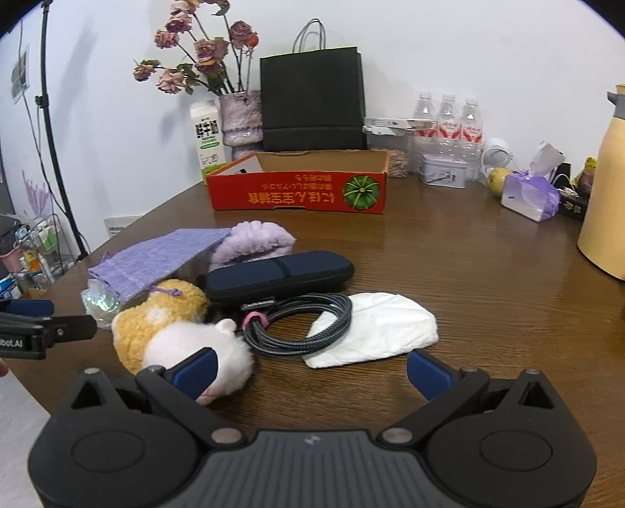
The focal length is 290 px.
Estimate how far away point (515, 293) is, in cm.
26.9
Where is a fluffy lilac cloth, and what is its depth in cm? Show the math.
Pixel: (252, 240)
Edges: (214, 249), (288, 233)
Size in the image = √((288 - 214)² + (249 - 233)²) = 76 px
Actual size ≈ 8.2 cm
Distance = focal length · actual size / size in the image = 290 · 8.2 / 76 = 31.3 cm
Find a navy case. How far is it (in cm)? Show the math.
Pixel: (281, 277)
Edges: (203, 289), (353, 266)
Size in the image = √((353 - 203)² + (289 - 266)²) = 152 px
Actual size ≈ 13.8 cm
Distance = focal length · actual size / size in the image = 290 · 13.8 / 152 = 26.3 cm
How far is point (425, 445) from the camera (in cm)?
5.6
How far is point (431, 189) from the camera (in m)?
0.568
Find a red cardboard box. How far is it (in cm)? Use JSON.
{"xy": [333, 180], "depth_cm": 43.8}
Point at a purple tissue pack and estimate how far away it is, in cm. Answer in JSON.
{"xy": [530, 196], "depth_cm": 42.3}
